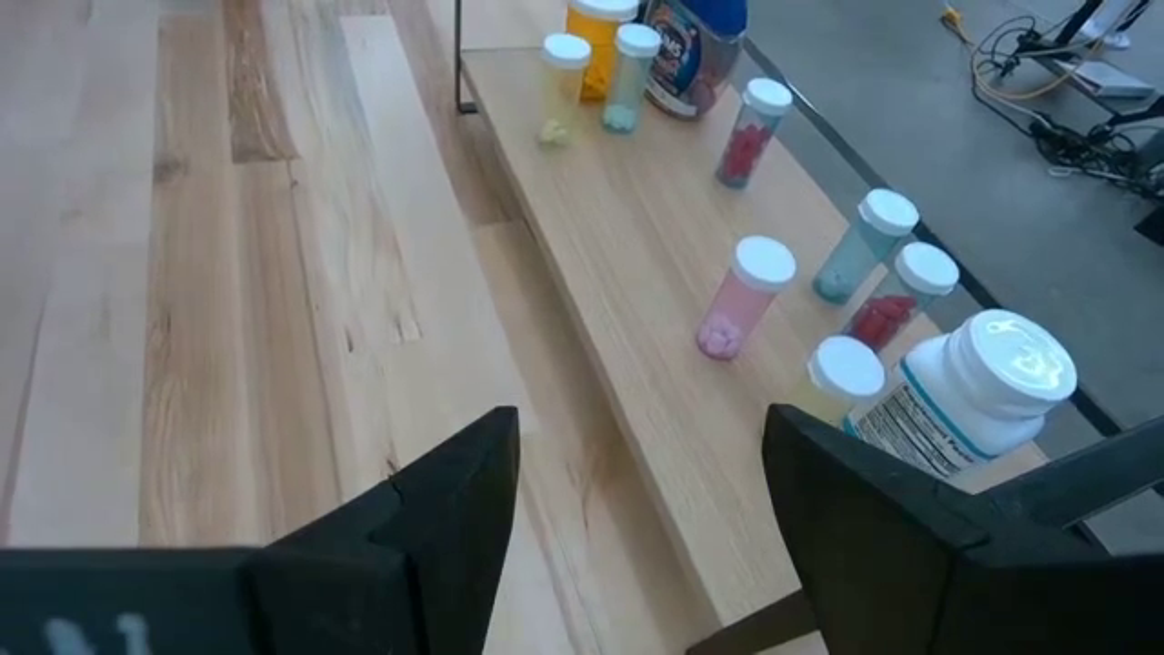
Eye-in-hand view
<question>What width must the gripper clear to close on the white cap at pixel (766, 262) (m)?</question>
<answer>0.026 m</answer>
